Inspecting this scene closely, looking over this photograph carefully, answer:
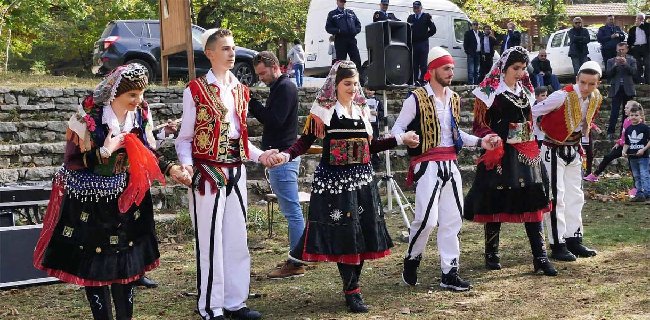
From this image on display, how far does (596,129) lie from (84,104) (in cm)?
603

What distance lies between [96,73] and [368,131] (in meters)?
10.5

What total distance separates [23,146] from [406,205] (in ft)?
17.1

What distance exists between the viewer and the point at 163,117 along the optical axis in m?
10.6

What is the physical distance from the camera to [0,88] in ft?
32.7

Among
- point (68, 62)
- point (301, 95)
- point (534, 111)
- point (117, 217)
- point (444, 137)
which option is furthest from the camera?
point (68, 62)

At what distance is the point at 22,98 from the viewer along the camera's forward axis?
10.1 metres

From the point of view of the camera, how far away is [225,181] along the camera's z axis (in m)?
4.25

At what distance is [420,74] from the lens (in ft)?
43.7

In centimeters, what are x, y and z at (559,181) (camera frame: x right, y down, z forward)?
(217, 20, 602)

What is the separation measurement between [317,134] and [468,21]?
12561mm

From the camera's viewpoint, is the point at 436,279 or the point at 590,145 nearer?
the point at 436,279

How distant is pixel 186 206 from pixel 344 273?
436 centimetres

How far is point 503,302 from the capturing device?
15.5 feet

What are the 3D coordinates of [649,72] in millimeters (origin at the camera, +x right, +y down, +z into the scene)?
(7485, -2020, 15031)

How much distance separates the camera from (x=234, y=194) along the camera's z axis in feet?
14.1

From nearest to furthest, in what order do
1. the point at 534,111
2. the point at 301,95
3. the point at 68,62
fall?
the point at 534,111
the point at 301,95
the point at 68,62

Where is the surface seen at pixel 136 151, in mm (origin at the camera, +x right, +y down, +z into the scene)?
(-1107, -48, 3822)

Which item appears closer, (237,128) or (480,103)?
(237,128)

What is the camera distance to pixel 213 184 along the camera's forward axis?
421 centimetres

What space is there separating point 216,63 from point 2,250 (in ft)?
9.12

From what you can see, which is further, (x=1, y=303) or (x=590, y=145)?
(x=590, y=145)

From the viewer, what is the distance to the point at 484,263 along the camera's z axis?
6.06 meters
